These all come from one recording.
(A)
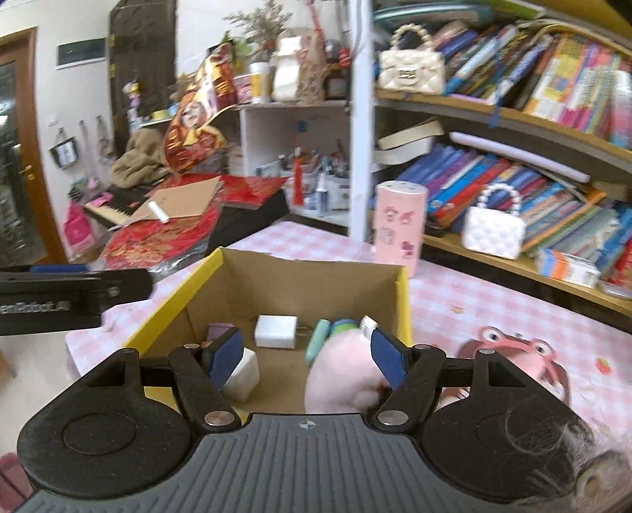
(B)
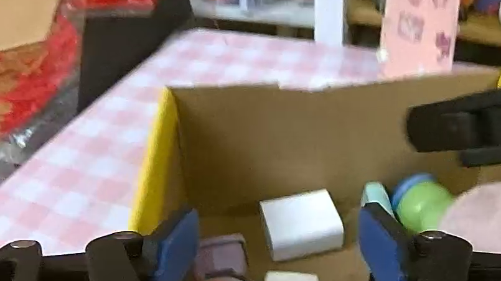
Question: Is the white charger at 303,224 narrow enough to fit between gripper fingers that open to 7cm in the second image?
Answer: Yep.

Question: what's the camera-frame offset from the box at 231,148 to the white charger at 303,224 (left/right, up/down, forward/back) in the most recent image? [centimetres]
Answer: Right by 4.9cm, down by 5.0cm, back by 0.7cm.

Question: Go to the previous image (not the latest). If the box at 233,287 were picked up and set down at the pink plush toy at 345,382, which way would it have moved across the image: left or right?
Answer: Right.

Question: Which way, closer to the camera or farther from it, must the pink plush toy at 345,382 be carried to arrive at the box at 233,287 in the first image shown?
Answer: Farther.

